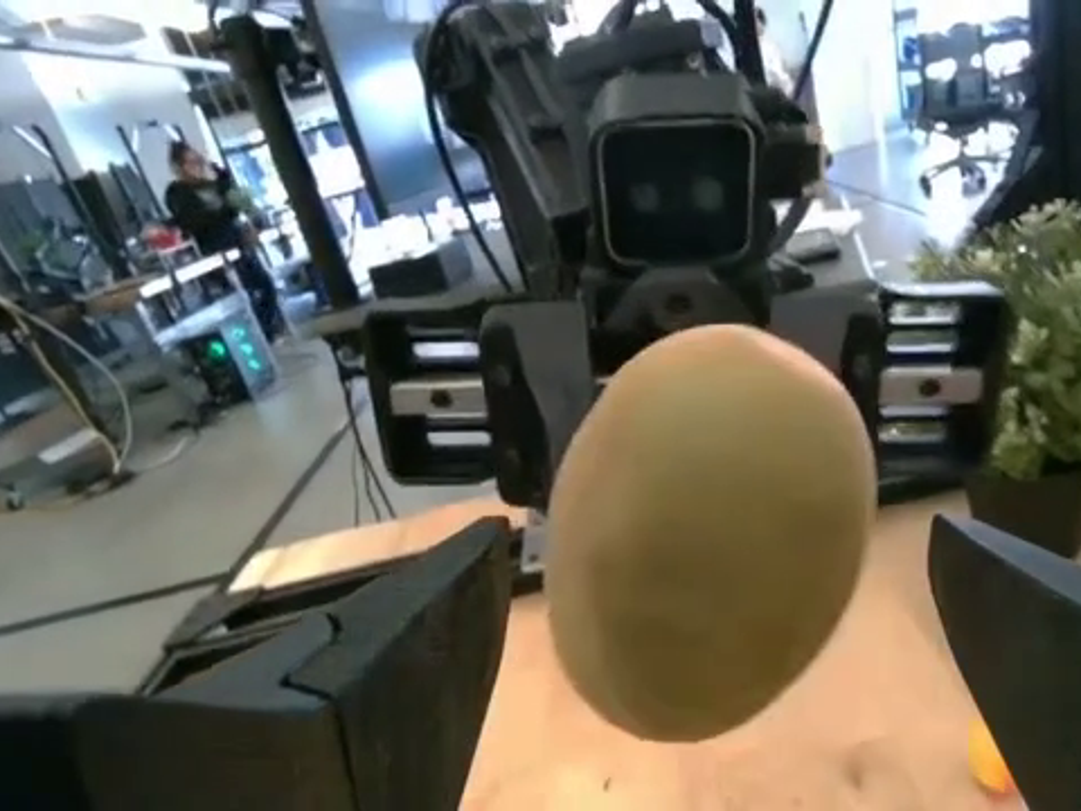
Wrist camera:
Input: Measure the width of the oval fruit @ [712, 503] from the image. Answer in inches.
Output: 2.0 inches
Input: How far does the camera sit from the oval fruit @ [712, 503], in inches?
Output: 4.1 inches
